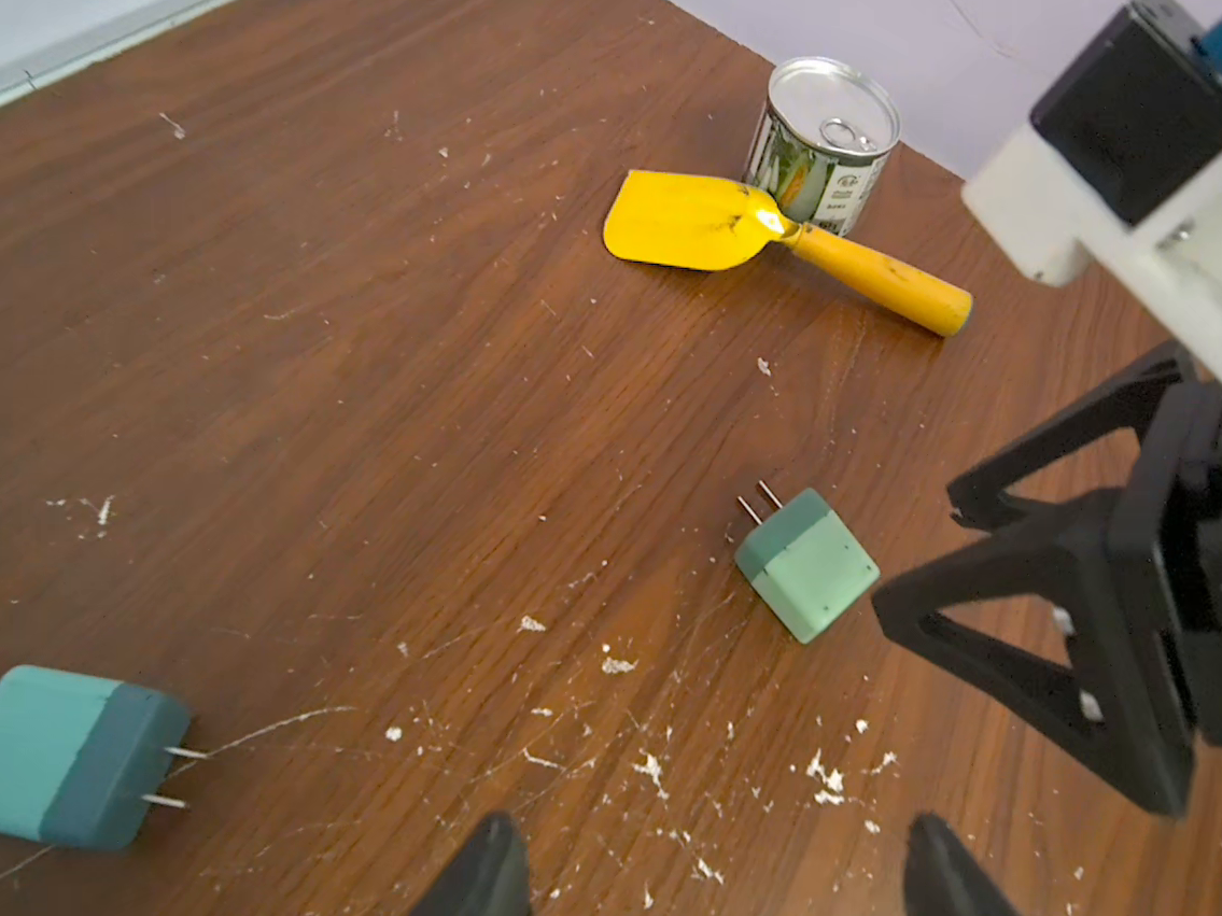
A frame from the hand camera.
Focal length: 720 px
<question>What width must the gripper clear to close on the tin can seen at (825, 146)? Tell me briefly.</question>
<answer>Roughly 6.9 cm.</answer>
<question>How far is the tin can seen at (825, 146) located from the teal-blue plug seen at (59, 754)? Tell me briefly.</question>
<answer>Best guess: 36.6 cm.</answer>
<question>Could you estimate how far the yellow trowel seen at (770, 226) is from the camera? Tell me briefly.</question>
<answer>38.0 cm.</answer>
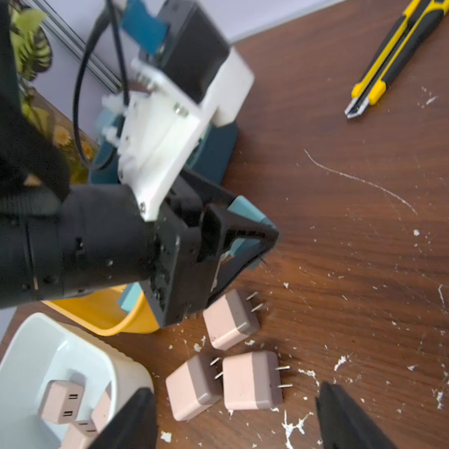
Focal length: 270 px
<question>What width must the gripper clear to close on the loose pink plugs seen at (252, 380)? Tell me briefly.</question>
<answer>Roughly 5.0 cm.</answer>
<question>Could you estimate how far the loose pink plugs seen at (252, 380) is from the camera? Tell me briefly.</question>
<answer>23.6 cm.</answer>
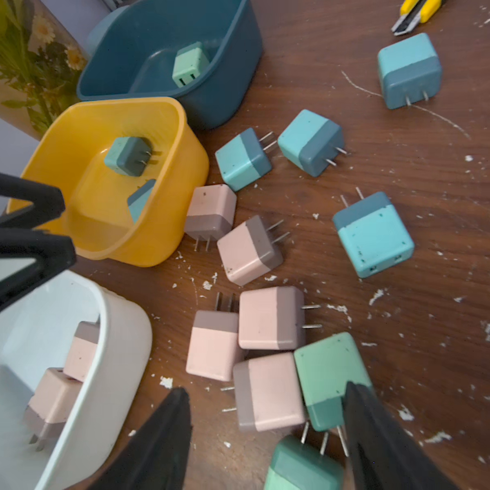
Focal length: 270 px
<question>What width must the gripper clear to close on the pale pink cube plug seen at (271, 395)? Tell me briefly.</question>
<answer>Roughly 4.6 cm.</answer>
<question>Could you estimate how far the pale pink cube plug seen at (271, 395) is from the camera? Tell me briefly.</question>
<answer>18.5 cm.</answer>
